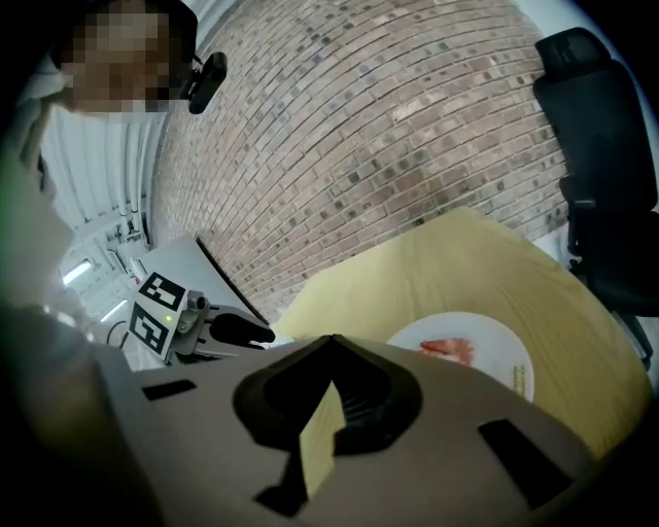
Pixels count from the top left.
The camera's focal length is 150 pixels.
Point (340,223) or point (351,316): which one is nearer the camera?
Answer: Point (351,316)
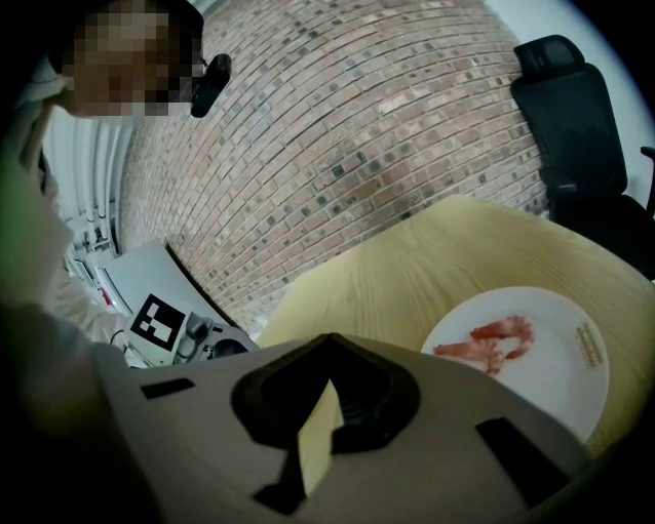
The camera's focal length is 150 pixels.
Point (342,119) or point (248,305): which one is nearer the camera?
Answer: Point (342,119)
